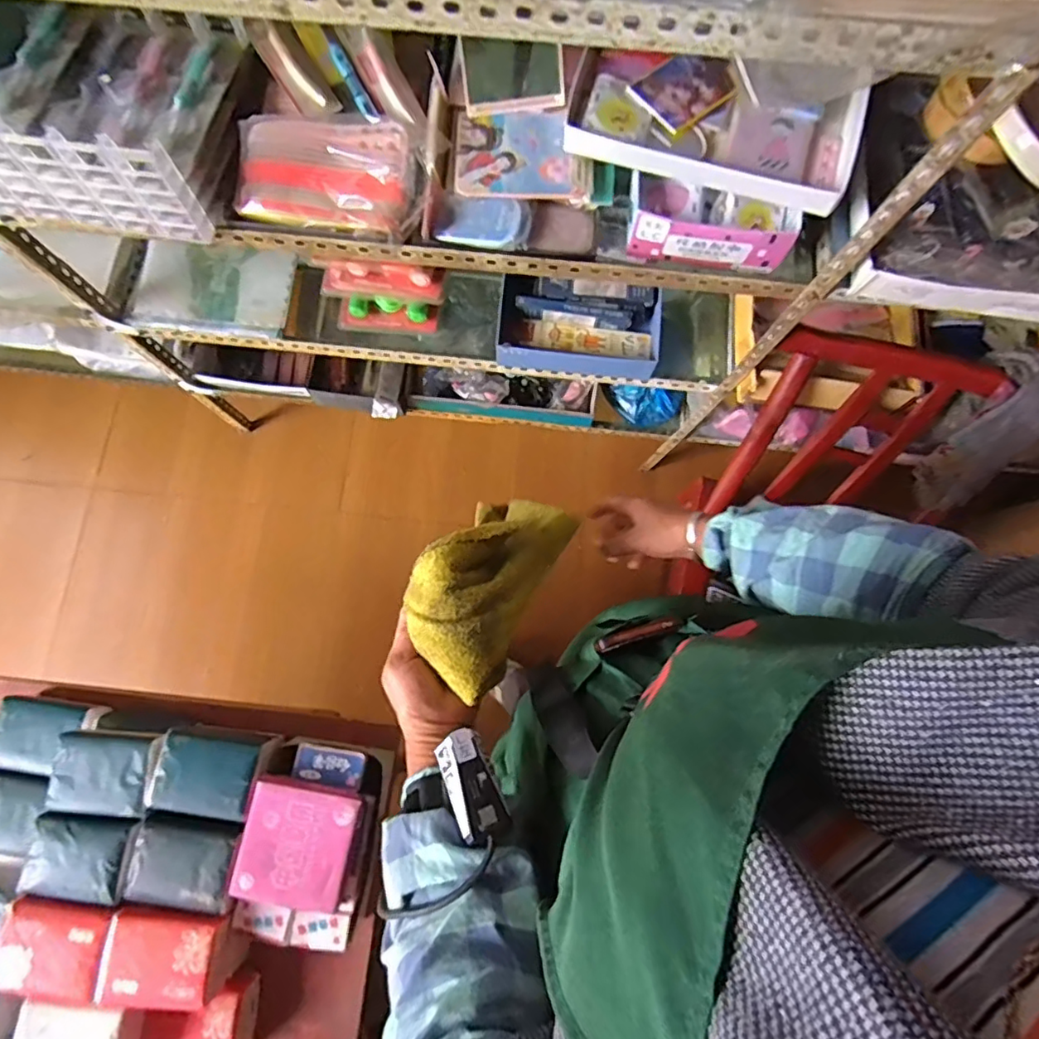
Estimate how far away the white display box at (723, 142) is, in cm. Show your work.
Edge pixels: (569, 105), (858, 153)
Real size: about 31.9 cm
Size in pixels = sqrt((858 - 569)^2 + (153 - 105)^2) = 293 px
Focal length: about 570 px
Depth = focal length * real size / size in pixels = 570 * 31.9 / 293 = 62.1 cm
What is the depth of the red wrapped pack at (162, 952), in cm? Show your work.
Edge pixels: (101, 956), (245, 956)
Real size: about 16.7 cm
Size in pixels = 245 - 101 = 144 px
Depth = focal length * real size / size in pixels = 570 * 16.7 / 144 = 66.1 cm
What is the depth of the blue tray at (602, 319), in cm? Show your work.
Edge pixels: (499, 319), (660, 335)
Real size: about 25.7 cm
Size in pixels = sqrt((660 - 499)^2 + (335 - 319)^2) = 162 px
Depth = focal length * real size / size in pixels = 570 * 25.7 / 162 = 90.4 cm
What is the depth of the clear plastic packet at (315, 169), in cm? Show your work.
Edge pixels: (240, 161), (417, 182)
Real size: about 20.2 cm
Size in pixels = sqrt((417 - 240)^2 + (182 - 161)^2) = 178 px
Depth = focal length * real size / size in pixels = 570 * 20.2 / 178 = 64.7 cm
